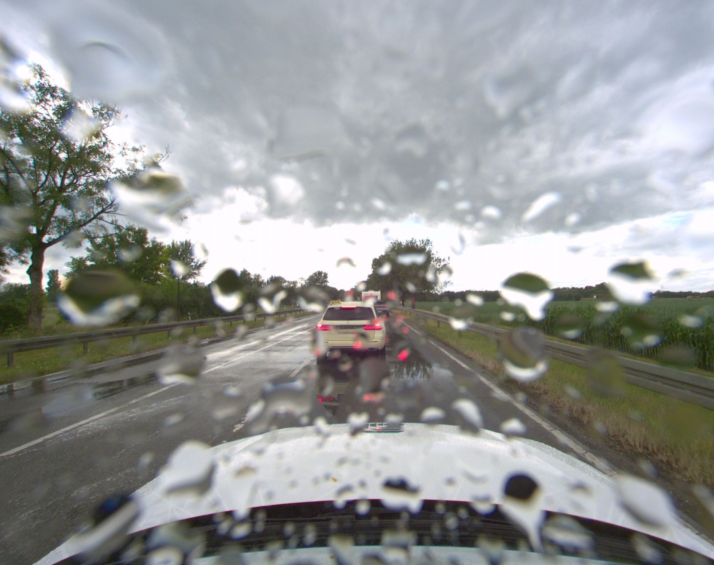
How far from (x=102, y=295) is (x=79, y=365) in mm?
35054

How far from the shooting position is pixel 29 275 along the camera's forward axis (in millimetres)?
14350

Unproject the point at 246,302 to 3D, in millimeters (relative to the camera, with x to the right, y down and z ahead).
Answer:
(-16937, 3024, 52153)

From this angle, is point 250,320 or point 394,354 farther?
point 250,320

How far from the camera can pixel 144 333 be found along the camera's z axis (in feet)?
40.9

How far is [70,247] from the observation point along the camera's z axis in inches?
595

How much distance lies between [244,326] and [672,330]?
19826 millimetres

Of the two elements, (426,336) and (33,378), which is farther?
(426,336)

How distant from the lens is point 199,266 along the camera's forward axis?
52803mm

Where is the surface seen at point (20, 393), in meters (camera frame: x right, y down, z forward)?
(-7.89, 2.60, 8.11)

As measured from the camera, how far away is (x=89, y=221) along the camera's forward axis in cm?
1561

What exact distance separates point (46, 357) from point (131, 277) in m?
24.4

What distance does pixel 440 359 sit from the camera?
26.8 feet

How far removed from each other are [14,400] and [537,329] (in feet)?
80.7

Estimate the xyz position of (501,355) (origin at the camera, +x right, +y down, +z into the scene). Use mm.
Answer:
(3459, 1725, 7676)

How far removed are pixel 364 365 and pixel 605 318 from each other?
529 inches

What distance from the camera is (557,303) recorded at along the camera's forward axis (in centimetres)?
2271

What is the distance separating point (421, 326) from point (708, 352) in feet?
35.9

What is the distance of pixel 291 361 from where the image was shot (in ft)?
26.9

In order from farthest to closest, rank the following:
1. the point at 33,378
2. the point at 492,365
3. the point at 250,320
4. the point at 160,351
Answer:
the point at 250,320 > the point at 160,351 > the point at 33,378 > the point at 492,365

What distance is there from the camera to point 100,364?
9077mm

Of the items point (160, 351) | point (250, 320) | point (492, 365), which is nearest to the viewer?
point (492, 365)

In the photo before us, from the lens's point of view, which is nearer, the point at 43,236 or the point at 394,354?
the point at 394,354
